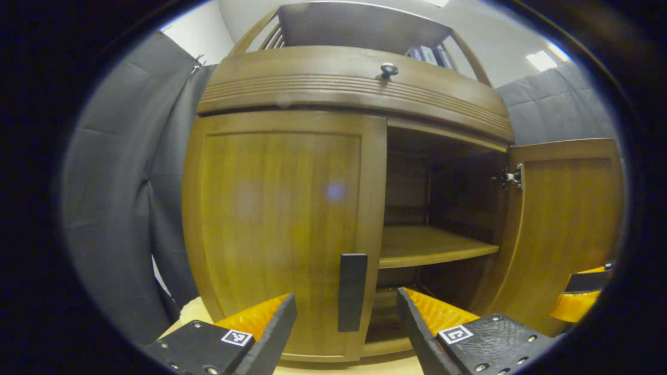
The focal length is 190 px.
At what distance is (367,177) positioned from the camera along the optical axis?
247 millimetres

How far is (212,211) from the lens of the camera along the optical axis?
225mm

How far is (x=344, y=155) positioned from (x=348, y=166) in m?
0.018

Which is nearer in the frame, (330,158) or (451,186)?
(330,158)

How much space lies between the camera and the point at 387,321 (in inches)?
16.28

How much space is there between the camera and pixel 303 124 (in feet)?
0.791

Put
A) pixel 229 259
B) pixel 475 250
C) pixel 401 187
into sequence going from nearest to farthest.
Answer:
pixel 229 259
pixel 475 250
pixel 401 187

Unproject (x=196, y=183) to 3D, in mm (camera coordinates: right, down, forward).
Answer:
(-197, -11, 222)

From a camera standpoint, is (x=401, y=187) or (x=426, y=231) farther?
(x=401, y=187)

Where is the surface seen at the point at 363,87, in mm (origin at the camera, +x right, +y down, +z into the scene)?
(41, -169, 245)

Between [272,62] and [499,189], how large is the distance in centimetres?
51.7

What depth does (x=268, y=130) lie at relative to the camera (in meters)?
0.236

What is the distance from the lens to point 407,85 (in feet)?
0.819

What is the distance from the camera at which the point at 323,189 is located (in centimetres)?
24.2

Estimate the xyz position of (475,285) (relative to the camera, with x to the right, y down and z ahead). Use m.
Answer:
(0.353, 0.272, 0.310)

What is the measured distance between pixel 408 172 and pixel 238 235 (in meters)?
0.575

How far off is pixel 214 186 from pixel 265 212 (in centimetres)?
8.5

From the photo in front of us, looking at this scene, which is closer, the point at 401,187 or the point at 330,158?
the point at 330,158

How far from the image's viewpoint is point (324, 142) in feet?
0.797

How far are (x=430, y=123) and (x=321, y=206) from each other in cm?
22.2

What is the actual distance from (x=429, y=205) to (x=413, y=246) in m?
0.340

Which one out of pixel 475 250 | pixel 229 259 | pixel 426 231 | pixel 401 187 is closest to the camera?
pixel 229 259

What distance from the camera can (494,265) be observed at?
0.878ft
